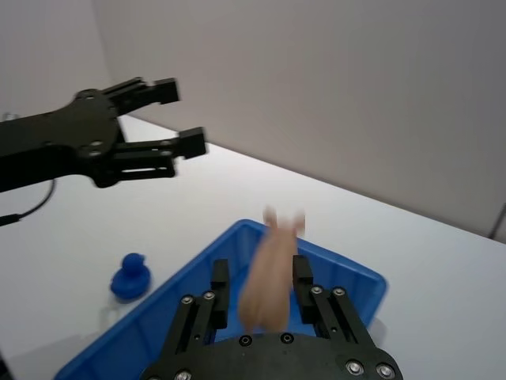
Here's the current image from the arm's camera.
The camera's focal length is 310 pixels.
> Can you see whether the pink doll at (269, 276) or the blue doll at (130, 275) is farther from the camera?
Farther: the blue doll
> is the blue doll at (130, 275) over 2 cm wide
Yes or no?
Yes
